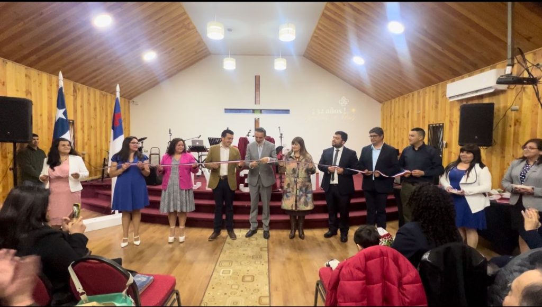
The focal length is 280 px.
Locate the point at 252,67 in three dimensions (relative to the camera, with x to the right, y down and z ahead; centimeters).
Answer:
(-59, -277, 891)

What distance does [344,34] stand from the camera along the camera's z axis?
5773 mm

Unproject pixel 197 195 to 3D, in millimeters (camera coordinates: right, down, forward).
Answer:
(-1478, 842, 5547)

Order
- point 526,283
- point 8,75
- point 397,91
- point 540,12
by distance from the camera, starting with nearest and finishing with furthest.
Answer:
point 526,283 < point 540,12 < point 8,75 < point 397,91

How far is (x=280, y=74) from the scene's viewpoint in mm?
9031

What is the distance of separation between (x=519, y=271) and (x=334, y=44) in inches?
242

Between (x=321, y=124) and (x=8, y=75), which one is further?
(x=321, y=124)

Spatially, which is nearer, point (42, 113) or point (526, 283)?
point (526, 283)

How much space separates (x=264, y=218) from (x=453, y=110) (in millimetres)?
4695

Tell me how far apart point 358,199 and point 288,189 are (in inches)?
79.0

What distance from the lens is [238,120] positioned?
9.18 m

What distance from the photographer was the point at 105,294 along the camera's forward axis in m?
1.40

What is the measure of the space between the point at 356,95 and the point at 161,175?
6456 mm

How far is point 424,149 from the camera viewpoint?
12.4ft

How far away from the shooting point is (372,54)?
6066 millimetres

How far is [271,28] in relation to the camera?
4.83 ft

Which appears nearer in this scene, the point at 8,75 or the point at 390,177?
the point at 390,177

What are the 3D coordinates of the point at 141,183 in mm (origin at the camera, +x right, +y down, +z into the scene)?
(-1719, 403, 3666)

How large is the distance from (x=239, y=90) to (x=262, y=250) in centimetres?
641

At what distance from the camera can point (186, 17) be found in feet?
5.62

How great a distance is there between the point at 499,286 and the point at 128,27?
18.5 ft

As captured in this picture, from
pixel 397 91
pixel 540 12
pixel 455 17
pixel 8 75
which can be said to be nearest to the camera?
pixel 455 17

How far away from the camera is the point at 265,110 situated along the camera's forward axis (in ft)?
30.0
